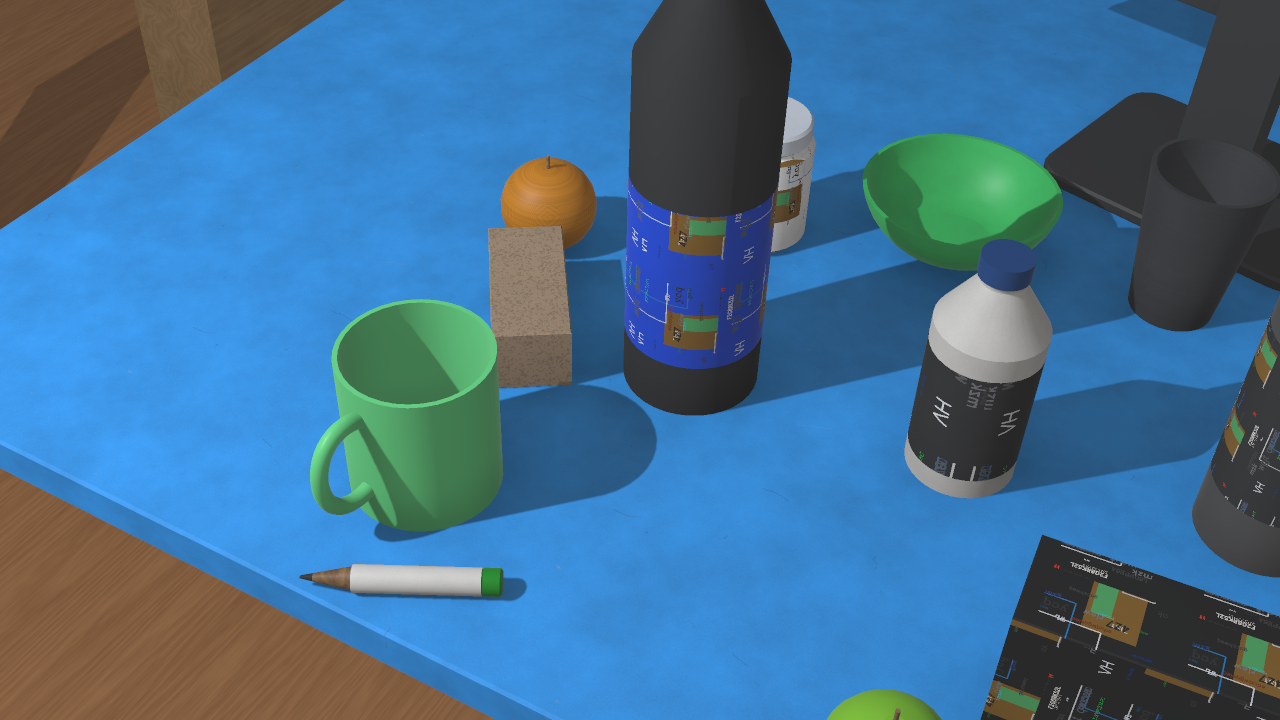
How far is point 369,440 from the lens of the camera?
2.648 ft

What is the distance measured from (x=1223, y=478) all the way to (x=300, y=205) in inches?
25.93

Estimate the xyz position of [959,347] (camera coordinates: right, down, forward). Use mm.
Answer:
(177, -7, 813)

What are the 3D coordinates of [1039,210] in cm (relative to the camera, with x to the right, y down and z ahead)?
(28.8, -10.8, 105.6)

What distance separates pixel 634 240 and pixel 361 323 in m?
0.17

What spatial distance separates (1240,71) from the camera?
1034mm

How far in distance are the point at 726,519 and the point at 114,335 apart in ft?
1.40

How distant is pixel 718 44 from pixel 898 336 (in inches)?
11.84

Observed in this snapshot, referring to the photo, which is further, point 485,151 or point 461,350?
point 485,151

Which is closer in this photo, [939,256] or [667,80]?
[667,80]

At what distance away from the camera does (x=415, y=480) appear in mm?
820

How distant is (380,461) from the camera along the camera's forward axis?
2.673 feet

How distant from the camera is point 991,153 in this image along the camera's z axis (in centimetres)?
108.8

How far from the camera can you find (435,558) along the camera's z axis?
0.83m

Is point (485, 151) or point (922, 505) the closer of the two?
point (922, 505)

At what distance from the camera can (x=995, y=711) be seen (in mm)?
731

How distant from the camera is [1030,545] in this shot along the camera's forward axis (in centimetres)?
85.4
